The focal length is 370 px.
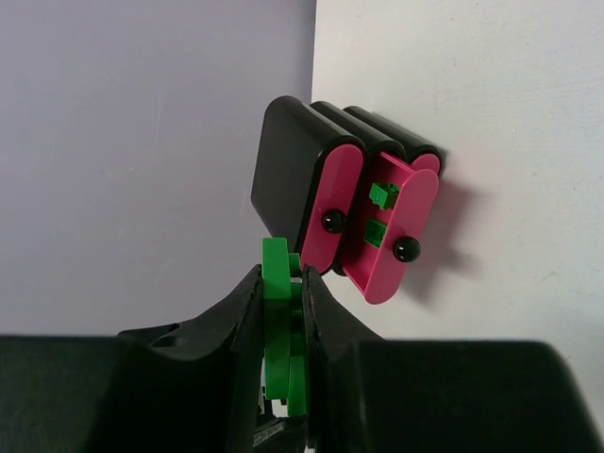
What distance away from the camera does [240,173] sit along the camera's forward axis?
2.672 feet

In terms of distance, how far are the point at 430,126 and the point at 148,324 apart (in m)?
0.67

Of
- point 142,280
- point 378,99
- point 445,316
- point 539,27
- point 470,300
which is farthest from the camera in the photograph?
point 142,280

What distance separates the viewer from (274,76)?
0.81 meters

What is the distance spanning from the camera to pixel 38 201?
660mm

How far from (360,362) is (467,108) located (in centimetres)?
48.6

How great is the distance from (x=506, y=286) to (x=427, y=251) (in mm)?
122

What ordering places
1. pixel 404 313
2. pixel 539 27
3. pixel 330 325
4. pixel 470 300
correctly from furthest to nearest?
pixel 404 313 > pixel 470 300 > pixel 539 27 > pixel 330 325

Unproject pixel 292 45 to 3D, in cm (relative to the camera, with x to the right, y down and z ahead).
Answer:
(-2.3, -41.4, 81.7)

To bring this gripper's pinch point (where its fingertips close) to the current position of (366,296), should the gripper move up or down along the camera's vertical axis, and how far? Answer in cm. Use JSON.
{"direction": "down", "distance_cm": 6.1}

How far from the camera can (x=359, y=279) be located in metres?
0.48

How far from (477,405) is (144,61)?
0.81 meters

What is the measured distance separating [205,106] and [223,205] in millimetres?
209

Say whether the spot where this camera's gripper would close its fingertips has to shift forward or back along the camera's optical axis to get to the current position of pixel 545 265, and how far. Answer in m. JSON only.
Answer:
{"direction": "forward", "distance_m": 0.217}

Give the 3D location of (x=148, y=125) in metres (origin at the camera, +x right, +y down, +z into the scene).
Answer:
(-0.301, -0.209, 0.719)

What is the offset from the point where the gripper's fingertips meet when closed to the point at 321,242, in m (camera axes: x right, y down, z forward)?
(0.030, -0.004, 0.319)

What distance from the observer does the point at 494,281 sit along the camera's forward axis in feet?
1.37

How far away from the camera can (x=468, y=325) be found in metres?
0.45

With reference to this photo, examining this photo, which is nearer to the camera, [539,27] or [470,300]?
[539,27]

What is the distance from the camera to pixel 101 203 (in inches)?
27.77

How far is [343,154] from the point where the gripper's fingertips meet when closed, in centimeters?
28.6

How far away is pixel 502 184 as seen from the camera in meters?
0.41

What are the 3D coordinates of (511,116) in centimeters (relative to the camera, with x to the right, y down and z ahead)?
(22.6, -12.5, 39.5)

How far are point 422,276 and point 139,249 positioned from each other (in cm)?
55.1

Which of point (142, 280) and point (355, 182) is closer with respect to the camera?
point (355, 182)

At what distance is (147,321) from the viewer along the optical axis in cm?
78.0

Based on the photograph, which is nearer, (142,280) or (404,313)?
(404,313)
